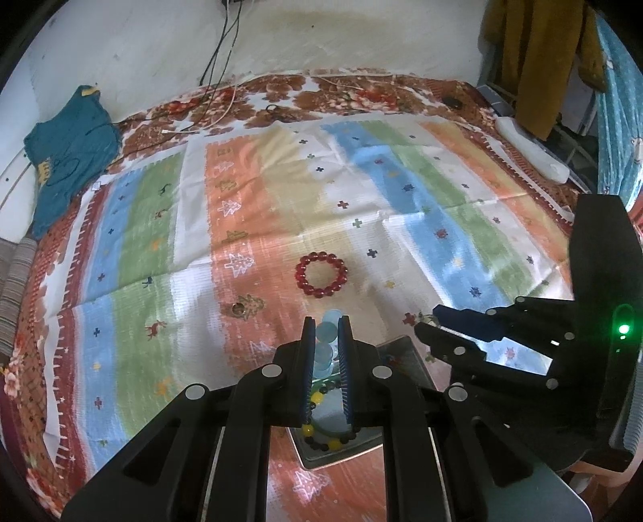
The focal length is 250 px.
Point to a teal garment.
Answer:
[64, 161]

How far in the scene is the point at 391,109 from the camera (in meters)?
0.725

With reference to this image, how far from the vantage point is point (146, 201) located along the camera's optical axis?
410 mm

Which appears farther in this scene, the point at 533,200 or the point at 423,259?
the point at 533,200

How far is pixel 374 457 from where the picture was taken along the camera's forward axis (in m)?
0.202

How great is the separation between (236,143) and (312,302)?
458mm

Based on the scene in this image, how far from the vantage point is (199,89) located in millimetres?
664

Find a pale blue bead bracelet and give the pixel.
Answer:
(327, 338)

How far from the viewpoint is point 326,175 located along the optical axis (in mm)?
465

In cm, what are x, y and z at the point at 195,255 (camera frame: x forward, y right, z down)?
(34.1, -19.9, -1.4)

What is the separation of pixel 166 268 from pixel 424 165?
1.899 feet

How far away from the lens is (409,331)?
297 mm

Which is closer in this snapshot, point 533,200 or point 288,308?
point 288,308

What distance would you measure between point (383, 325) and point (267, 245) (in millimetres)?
201

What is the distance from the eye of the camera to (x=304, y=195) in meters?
0.428

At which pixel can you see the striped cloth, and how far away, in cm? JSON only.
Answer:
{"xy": [282, 193], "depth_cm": 43.1}

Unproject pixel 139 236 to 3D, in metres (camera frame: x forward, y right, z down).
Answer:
(0.357, -0.342, -0.052)

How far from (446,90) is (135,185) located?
122.4 cm

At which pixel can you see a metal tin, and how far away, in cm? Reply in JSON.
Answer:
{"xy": [406, 353], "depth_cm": 23.7}

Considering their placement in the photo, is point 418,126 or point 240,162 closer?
point 240,162

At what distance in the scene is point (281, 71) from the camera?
0.723 metres

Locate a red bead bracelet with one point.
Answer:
[320, 275]

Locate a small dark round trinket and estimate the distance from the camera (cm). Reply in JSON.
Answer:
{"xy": [238, 308], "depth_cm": 30.5}
